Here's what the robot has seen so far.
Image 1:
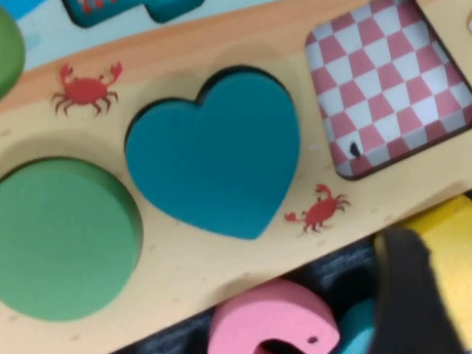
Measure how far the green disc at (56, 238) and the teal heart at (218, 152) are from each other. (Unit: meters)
~0.038 m
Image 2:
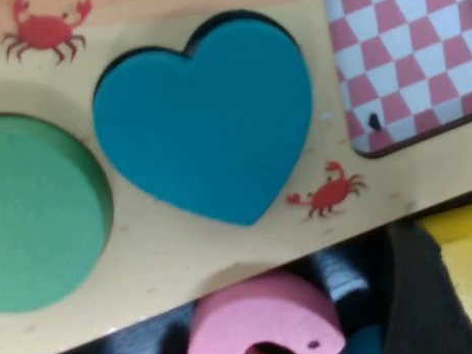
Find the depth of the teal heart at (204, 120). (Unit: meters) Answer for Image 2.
Depth: 0.103 m.
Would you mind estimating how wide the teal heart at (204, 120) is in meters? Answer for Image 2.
Around 0.034 m across.
